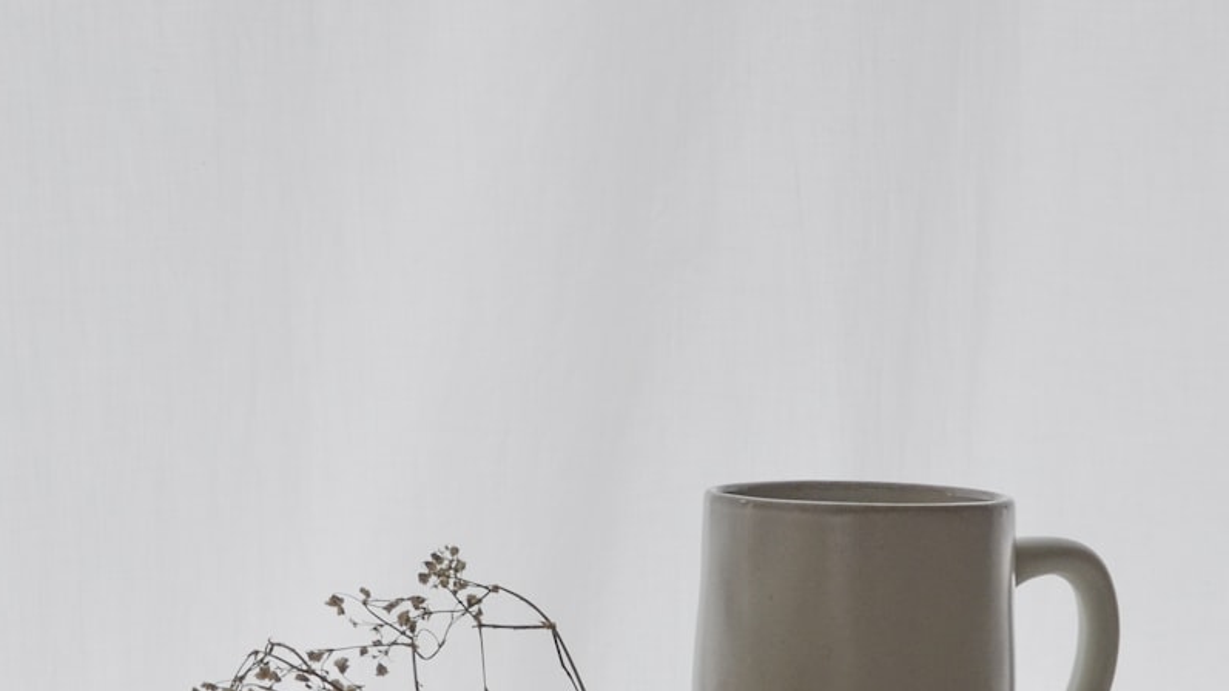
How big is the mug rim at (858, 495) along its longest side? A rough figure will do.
9 cm

